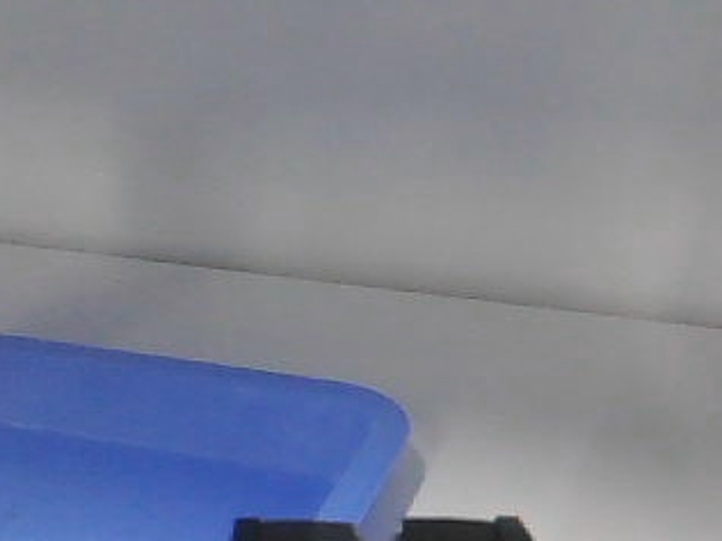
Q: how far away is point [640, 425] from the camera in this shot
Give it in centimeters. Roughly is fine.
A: Its depth is about 46 centimeters.
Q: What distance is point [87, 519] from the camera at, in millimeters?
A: It's 388 millimeters away.
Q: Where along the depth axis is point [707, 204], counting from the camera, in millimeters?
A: 547 millimeters.
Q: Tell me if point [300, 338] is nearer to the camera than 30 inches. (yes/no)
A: yes
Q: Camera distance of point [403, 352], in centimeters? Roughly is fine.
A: 53 centimeters from the camera.
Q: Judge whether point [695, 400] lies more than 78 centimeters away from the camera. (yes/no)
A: no
